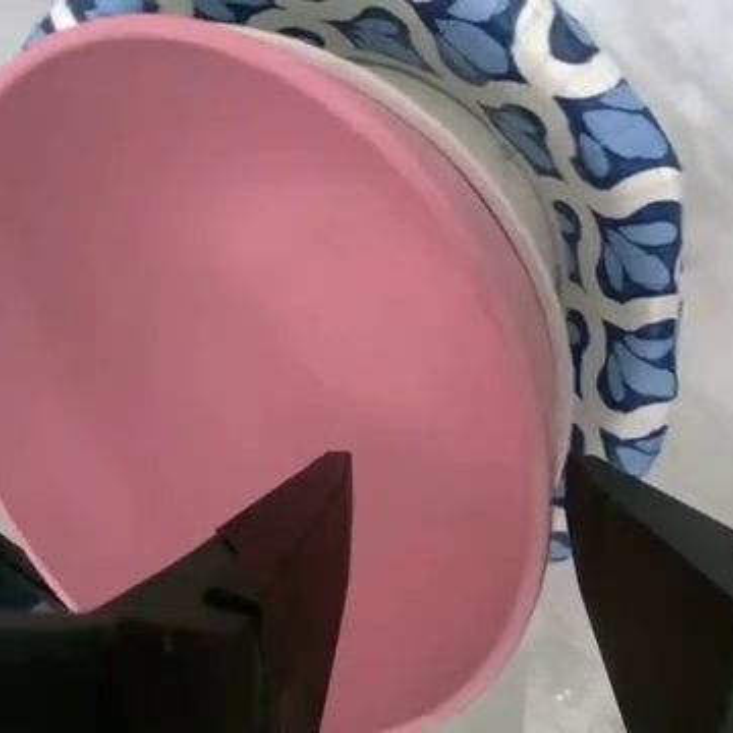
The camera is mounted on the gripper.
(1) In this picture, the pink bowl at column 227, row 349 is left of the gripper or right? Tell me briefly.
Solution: Left, I think.
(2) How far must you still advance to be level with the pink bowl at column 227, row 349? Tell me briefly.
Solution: About 2.9 inches.
